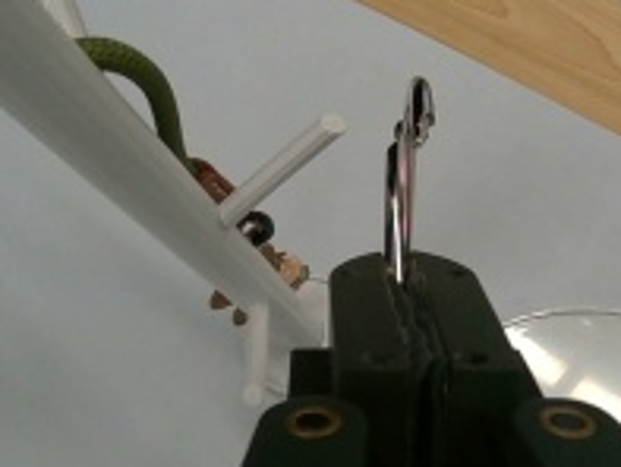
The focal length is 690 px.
| how much farther pixel 143,285 is than pixel 102,108 | 219 mm |
| how much farther pixel 228,86 is than pixel 556,118 | 63 mm |
| depth of pixel 487,171 | 341 mm |
